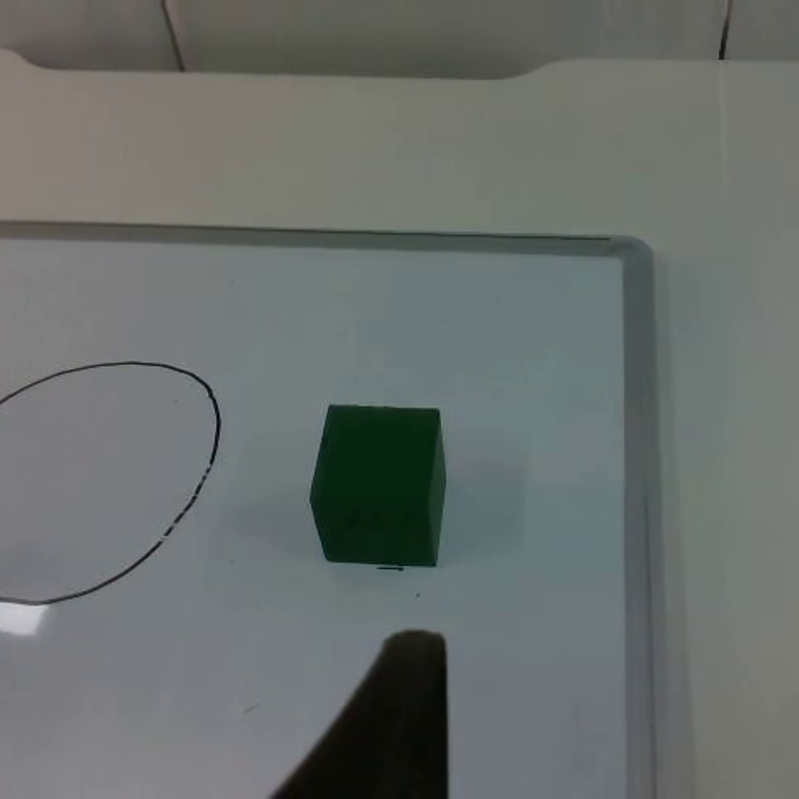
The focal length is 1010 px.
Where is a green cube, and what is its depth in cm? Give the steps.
Pixel: (378, 490)
Opposite edges: (373, 564), (382, 409)
Span in pixels = sqrt((382 - 373)^2 + (564 - 409)^2) = 155 px
Real span ≈ 6.6 cm
Depth = focal length * real span / span in pixels = 1010 * 6.6 / 155 = 43.0 cm
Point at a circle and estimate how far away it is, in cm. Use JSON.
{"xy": [94, 453], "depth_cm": 48.1}
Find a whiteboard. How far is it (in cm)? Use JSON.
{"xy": [155, 373], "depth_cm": 51.4}
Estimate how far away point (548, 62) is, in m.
0.730
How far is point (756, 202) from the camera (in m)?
0.595
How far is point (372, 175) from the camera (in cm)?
62.3
